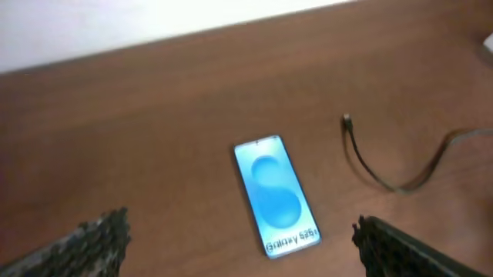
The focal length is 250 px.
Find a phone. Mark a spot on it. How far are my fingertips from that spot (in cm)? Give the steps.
Where the fingertips would meet: pixel (244, 227), depth ~ 9.5 cm
Phone: pixel (286, 224), depth ~ 32.2 cm
Forward = object depth - fingertip depth = 32.2 - 9.5 = 22.7 cm
Right of the fingertips ~ 5.2 cm
Down from the fingertips ~ 7.6 cm
Distance = sqrt(forward**2 + right**2 + down**2) = sqrt(22.7**2 + 5.2**2 + 7.6**2) = 24.5 cm
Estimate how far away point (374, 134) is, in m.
0.396
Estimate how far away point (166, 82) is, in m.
0.431
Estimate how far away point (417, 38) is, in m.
0.499
